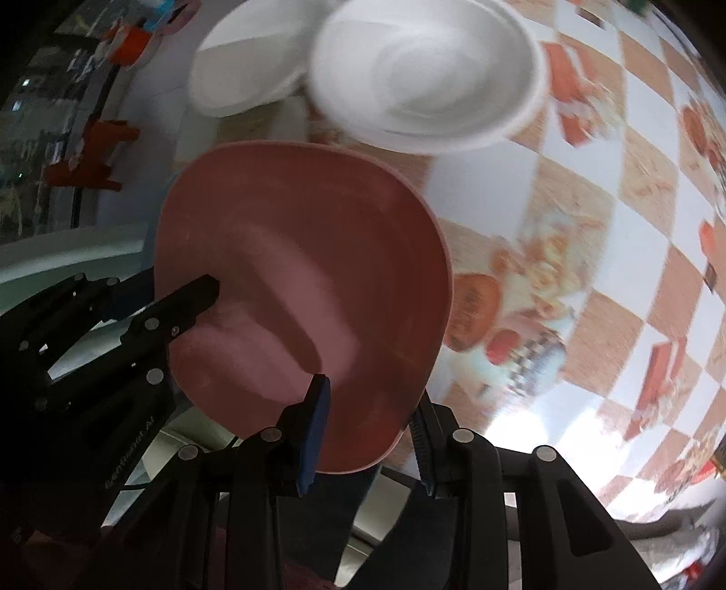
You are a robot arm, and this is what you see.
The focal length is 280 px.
In terms of distance from the camera, does the spot at pixel (428,428) exceed the spot at pixel (546,128)?
no

the spot at pixel (547,183) further than 9.5 inches from cam
no

Is the spot at pixel (517,234) less than 9 inches out from the lens?
yes

Looking at this photo, is the spot at pixel (489,404) farther from the camera than the spot at pixel (277,373)?
yes

Compute the depth of the spot at pixel (539,406) in camera coordinates.
6.1 inches

What distance separates the spot at pixel (489,404) from the spot at pixel (428,428)?
4.1 inches

